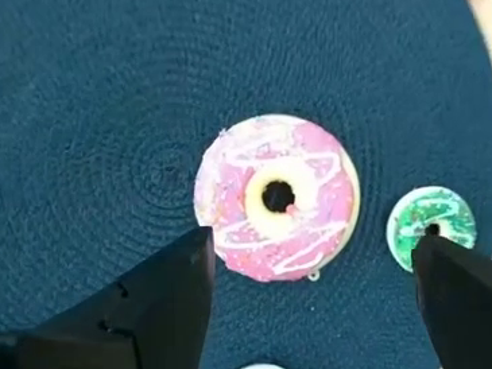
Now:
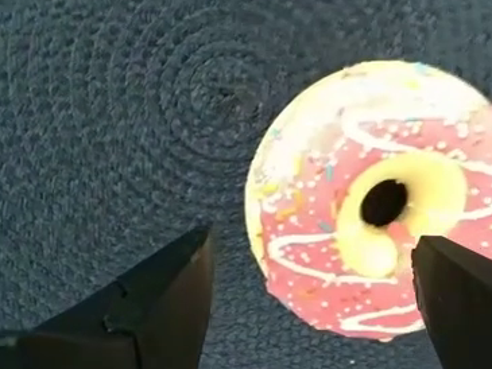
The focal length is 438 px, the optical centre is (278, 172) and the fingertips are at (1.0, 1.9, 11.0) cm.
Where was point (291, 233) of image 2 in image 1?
[223, 227]
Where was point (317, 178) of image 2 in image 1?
[225, 193]
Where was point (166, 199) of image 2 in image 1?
[157, 242]
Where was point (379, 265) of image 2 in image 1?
[282, 229]
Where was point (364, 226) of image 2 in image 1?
[267, 212]
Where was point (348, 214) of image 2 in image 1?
[251, 206]
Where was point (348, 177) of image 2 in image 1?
[241, 186]
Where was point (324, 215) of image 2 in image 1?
[237, 211]
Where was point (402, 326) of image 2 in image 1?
[309, 261]
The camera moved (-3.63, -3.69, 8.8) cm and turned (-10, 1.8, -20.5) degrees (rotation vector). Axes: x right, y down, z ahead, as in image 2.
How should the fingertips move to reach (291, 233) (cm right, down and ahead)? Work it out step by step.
Same point in image 1: (223, 227)
Lens distortion: small
Without the rotation = (223, 227) rotated by (10, -1.8, 20.5) degrees = (207, 127)
Disparity in y = 127 - 233 = -106 px
Pixels from centre = 127 - 172 = -45 px
Depth = (focal length · move down - pixels from centre · move ahead) / disparity = (438 · (-3.69) - (-45) · 8.8) / (-106) = (-1616.22 - (-396)) / (-106) = -1220.22 / (-106) = 11.5 cm
Right of the camera = (x - centre x) · depth / focal length = (291 - 278) · 11.5 / 438 = 0.3 cm
Down from the camera = (y - centre y) · depth / focal length = (233 - 172) · 11.5 / 438 = 1.6 cm
From the fingertips = (right, down, depth) - fingertips = (0.3, 1.6, 11.5) - (1.0, 1.9, 11.0) = (-0.7, -0.3, 0.5) cm
Would the fingertips close on that exact spot? maybe
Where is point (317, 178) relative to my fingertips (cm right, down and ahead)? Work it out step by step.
Same point in image 1: (225, 193)
Lens distortion: small
Without the rotation = (225, 193) rotated by (10, -1.8, 20.5) degrees = (220, 95)
Disparity in x = 220 - 317 = -97 px
Pixels from centre = 220 - 278 = -58 px
Depth = (focal length · move right - pixels from centre · move ahead) / disparity = (438 · (-3.63) - (-58) · 8.8) / (-97) = (-1589.94 - (-510.4)) / (-97) = -1079.54 / (-97) = 11.1 cm
Right of the camera = (x - centre x) · depth / focal length = (317 - 278) · 11.1 / 438 = 1.0 cm
Down from the camera = (y - centre y) · depth / focal length = (178 - 172) · 11.1 / 438 = 0.2 cm
From the fingertips = (right, down, depth) - fingertips = (1.0, 0.2, 11.1) - (1.0, 1.9, 11.0) = (0.0, -1.7, 0.1) cm
Would the fingertips close on that exact spot? maybe
